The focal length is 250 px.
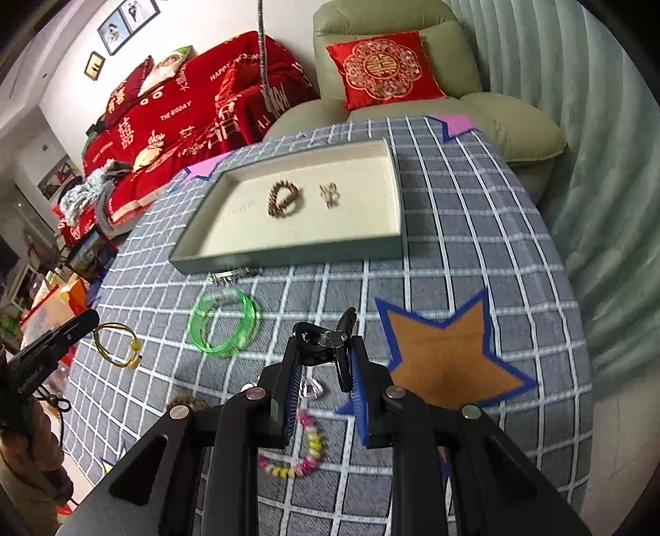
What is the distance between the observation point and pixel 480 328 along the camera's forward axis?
0.593ft

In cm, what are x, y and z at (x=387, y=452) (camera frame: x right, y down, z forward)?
(4.6, 12.3, 14.9)

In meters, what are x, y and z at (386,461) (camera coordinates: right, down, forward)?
(0.046, 0.129, 0.145)

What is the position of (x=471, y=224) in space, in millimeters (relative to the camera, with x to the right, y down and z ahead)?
(165, -64, 243)

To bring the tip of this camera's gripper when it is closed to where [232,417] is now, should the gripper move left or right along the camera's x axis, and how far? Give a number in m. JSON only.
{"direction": "left", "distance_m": 0.027}

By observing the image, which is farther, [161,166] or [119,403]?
[161,166]

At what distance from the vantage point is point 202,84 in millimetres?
1130

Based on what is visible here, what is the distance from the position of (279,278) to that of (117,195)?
1.783 meters

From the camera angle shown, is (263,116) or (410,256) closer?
(410,256)

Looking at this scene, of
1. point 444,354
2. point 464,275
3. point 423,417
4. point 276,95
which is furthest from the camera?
point 276,95

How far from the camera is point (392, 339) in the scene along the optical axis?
0.199 metres

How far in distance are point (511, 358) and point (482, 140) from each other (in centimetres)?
36.8

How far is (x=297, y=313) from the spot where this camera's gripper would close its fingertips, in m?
0.110

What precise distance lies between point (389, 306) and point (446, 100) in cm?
92.8

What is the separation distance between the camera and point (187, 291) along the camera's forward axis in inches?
11.72

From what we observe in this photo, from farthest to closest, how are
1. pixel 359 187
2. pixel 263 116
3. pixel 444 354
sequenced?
pixel 263 116
pixel 359 187
pixel 444 354

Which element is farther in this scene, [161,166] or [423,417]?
[161,166]

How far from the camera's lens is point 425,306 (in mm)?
207

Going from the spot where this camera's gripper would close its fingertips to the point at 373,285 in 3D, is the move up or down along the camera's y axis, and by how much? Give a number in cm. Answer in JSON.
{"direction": "up", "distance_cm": 3.3}

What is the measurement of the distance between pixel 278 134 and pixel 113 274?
61.0cm

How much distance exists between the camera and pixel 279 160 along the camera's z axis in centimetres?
37.9

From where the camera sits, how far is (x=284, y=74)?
40.90 inches

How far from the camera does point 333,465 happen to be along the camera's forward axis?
0.153m

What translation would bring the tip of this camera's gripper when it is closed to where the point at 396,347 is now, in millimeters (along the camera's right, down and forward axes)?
(58, 16, 65)

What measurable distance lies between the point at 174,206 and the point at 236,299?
0.362m

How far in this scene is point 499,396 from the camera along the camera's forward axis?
145mm

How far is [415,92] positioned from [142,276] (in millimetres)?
1035
